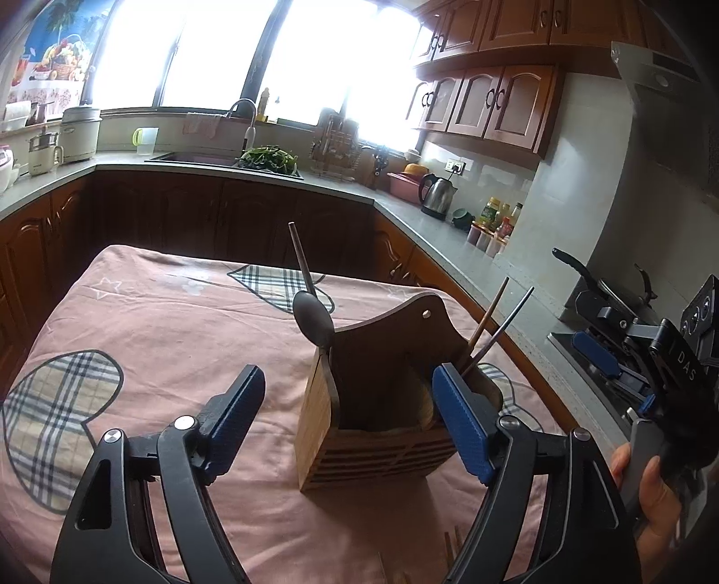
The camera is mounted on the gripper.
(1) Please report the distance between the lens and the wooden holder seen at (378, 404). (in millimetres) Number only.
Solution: 224
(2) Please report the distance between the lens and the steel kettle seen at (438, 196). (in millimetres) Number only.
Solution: 1376
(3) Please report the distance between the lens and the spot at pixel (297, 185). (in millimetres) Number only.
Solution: 1166
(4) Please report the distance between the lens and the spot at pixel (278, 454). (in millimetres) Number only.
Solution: 232
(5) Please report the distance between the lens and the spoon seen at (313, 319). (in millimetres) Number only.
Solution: 154
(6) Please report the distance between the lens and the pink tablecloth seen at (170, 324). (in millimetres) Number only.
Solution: 323
